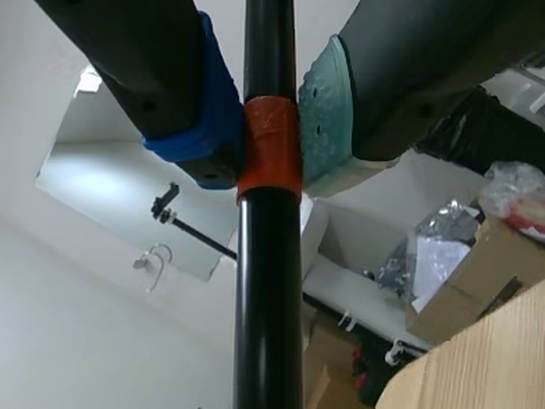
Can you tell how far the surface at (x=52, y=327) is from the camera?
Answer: Around 1.9 m
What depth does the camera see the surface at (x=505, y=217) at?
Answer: Around 1.8 m
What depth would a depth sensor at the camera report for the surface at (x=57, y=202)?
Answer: Around 2.4 m
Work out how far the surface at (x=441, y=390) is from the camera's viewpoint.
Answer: Around 0.4 m
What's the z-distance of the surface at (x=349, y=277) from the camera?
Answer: Around 2.2 m
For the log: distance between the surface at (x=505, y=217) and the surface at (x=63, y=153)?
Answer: Around 1.8 m
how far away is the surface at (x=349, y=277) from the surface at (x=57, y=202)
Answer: Around 1.3 m
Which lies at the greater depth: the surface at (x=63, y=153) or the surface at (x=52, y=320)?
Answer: The surface at (x=63, y=153)
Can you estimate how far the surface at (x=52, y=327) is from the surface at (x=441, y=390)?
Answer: Around 1.8 m
